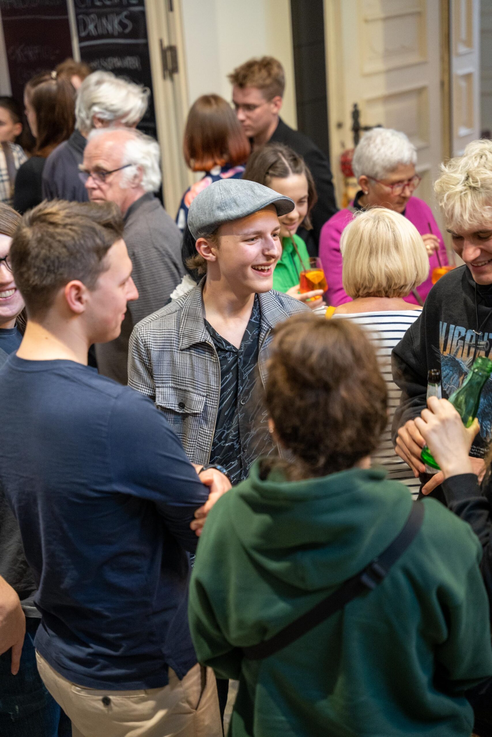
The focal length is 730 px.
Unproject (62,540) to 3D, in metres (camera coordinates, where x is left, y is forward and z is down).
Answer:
(0.34, 1.37, 0.32)

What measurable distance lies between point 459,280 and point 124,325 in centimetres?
172

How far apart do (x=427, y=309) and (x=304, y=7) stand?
414 centimetres

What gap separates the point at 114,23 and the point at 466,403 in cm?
462

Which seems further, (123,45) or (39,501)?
(123,45)

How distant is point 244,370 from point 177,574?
2.19 ft

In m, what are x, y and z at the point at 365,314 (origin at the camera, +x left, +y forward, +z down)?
(-0.34, 2.11, -0.16)

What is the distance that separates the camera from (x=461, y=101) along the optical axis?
567cm

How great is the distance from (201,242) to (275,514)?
3.70 ft

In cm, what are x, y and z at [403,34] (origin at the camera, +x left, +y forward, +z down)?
(-111, 519, -236)

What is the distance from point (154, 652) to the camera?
1.45 m

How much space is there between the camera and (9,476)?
4.54 feet

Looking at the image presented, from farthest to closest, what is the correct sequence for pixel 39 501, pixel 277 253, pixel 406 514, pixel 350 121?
pixel 350 121 > pixel 277 253 > pixel 39 501 > pixel 406 514

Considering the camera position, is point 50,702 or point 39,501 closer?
point 39,501

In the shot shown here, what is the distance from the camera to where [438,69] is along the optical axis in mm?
5461

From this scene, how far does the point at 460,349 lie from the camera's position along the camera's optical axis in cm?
182

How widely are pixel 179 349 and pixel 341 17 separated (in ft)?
12.6

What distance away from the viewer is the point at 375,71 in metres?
5.11

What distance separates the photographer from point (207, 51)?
526cm

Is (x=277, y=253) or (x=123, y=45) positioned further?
(x=123, y=45)

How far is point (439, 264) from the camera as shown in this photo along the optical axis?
3164 millimetres

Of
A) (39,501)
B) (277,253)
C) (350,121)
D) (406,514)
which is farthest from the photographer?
(350,121)

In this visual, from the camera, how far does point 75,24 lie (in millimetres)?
5316
